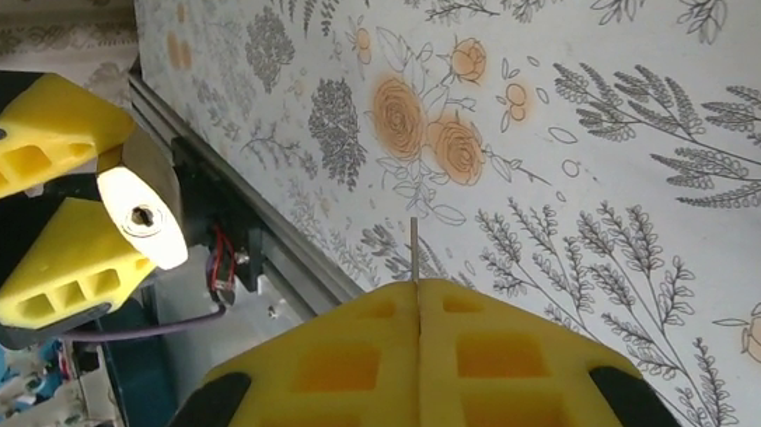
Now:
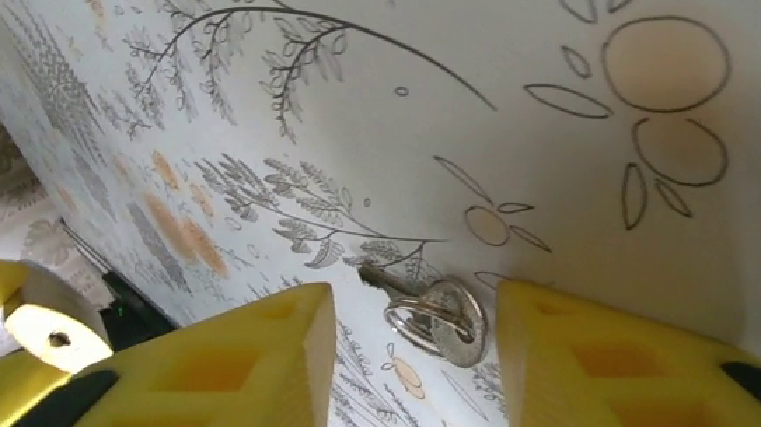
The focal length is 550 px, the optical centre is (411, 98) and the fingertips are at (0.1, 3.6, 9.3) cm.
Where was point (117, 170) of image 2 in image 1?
[348, 43]
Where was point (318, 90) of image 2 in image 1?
out of view
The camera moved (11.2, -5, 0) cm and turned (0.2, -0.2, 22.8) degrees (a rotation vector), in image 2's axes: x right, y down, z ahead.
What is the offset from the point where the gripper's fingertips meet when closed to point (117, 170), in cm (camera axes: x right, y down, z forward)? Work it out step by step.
Same point in image 1: (348, 43)
Lens distortion: small
Corrected for the turn = (348, 43) rotated by (-0.2, 0.2, -22.8) degrees = (334, 73)
Parallax in x = 334 − 117 = 217 px
Pixels from centre = 334 − 411 = -77 px
Depth = (focal length × move right − pixels from centre × move ahead) / parallax = (550 × 11.2 − (-77) × 0) / 217 = (6160 − 0) / 217 = 6160 / 217 = 28.4 cm
Right of the camera ≈ -15.4 cm
Down from the camera ≈ 3.7 cm
Offset = (right, down, depth) − fingertips = (-15.4, 3.7, 28.4) − (0.1, 3.6, 9.3) = (-15.5, 0.1, 19.1) cm
Between the fingers? no
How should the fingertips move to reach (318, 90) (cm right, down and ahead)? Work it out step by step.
Same point in image 1: out of view, so can't triangulate
Estimated depth ≈ 10.4 cm
Right of the camera = (x − centre x) × depth / focal length = (318 − 411) × 10.4 / 550 = -1.8 cm
Down from the camera = (y − centre y) × depth / focal length = (90 − 98) × 10.4 / 550 = -0.2 cm
Offset = (right, down, depth) − fingertips = (-1.8, -0.2, 10.4) − (0.1, 3.6, 9.3) = (-1.9, -3.8, 1.1) cm
Between the fingers? no
